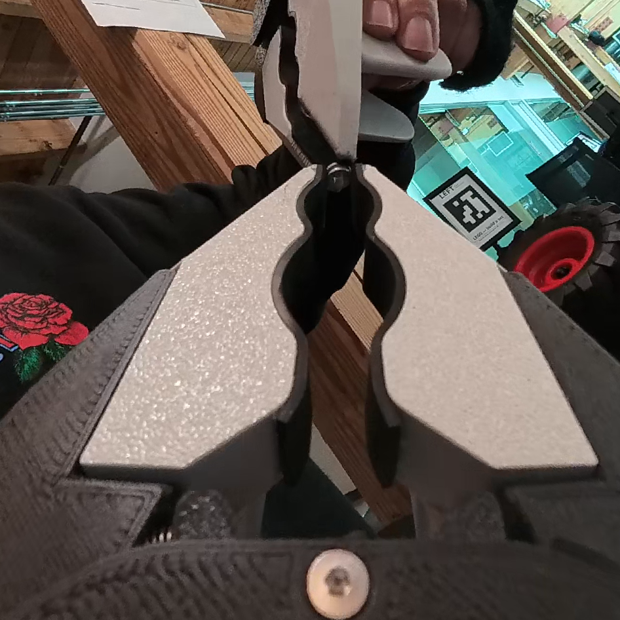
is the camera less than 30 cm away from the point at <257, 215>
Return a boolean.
true

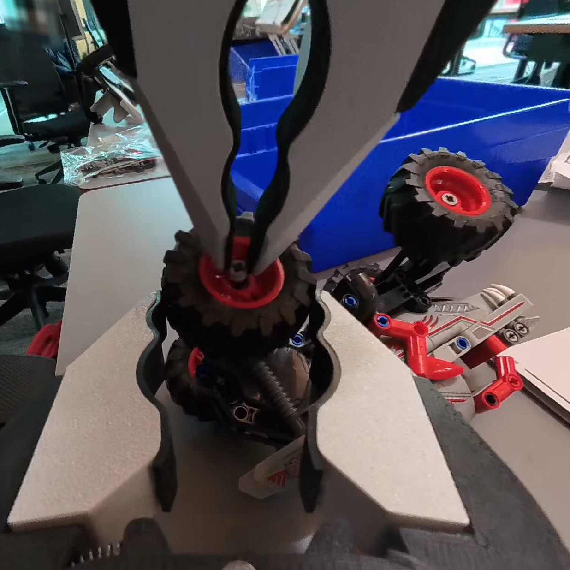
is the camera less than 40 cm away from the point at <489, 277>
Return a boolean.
true

